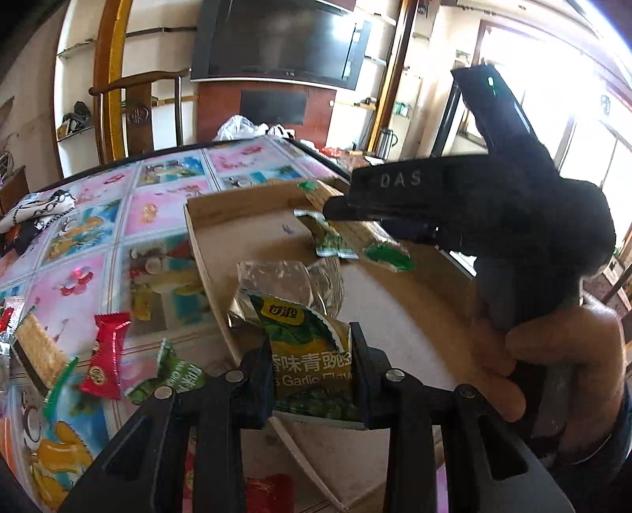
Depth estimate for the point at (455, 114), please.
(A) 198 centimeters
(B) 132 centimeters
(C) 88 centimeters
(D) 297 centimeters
(A)
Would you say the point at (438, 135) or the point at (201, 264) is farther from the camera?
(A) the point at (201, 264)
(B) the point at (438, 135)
(B)
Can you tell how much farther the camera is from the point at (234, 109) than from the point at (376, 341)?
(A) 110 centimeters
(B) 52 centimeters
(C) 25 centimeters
(A)
